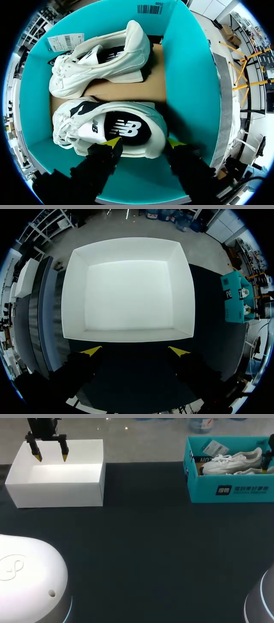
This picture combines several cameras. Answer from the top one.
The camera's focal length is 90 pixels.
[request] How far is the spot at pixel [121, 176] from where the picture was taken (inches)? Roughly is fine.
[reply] 4 inches
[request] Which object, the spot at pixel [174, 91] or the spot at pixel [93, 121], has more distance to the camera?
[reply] the spot at pixel [174, 91]
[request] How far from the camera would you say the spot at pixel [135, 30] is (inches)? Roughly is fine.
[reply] 3 inches
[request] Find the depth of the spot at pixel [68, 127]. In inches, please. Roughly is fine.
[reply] 5 inches
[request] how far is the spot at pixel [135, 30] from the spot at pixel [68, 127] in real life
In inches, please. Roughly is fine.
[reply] 7 inches
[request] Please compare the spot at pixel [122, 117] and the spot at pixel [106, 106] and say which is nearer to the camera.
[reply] the spot at pixel [106, 106]
